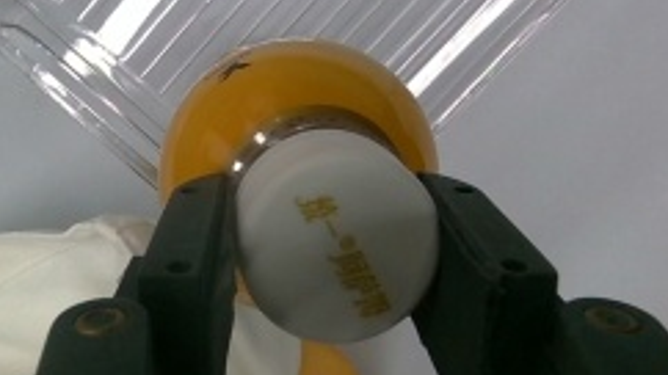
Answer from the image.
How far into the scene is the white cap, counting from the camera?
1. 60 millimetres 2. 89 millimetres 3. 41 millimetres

2.

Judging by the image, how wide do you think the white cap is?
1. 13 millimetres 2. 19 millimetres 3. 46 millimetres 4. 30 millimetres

4.

